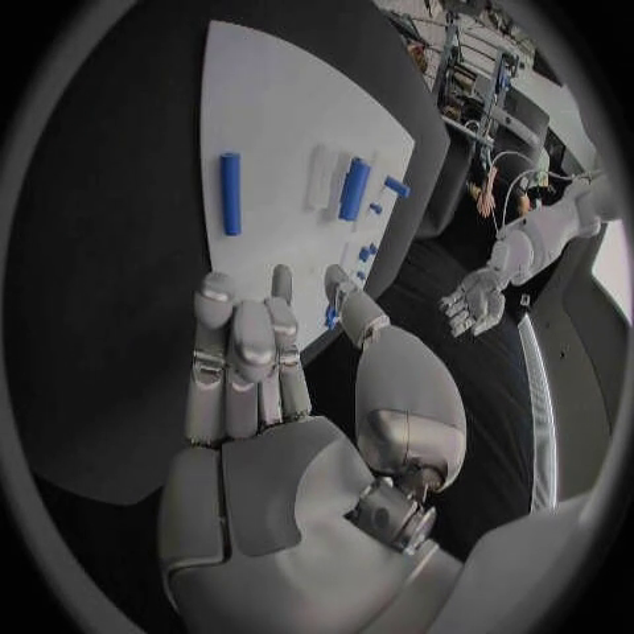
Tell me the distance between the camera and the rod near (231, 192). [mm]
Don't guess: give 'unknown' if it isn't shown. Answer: 106 mm
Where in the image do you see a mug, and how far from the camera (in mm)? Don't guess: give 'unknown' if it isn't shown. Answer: unknown
